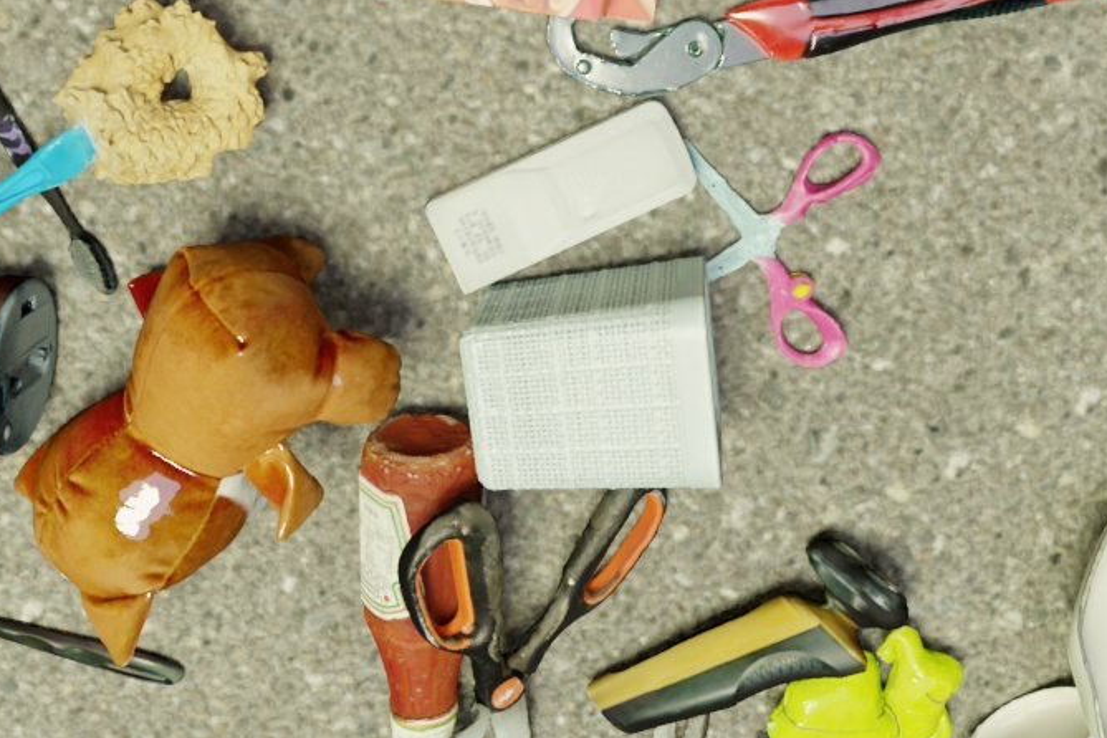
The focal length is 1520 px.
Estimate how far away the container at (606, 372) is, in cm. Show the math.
Edge pixels: (462, 372), (716, 372)
Physical span ≈ 11.7 cm
Span in the image = 716 − 462 = 254 px
Distance = focal length × physical span / span in the image = 1520 × 11.7 / 254 = 70.0 cm
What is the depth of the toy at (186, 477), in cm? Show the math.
Edge pixels: (72, 583), (391, 345)
Physical span ≈ 18.3 cm
Span in the image = √((391 − 72)² + (583 − 345)²) = 398 px
Distance = focal length × physical span / span in the image = 1520 × 18.3 / 398 = 69.9 cm
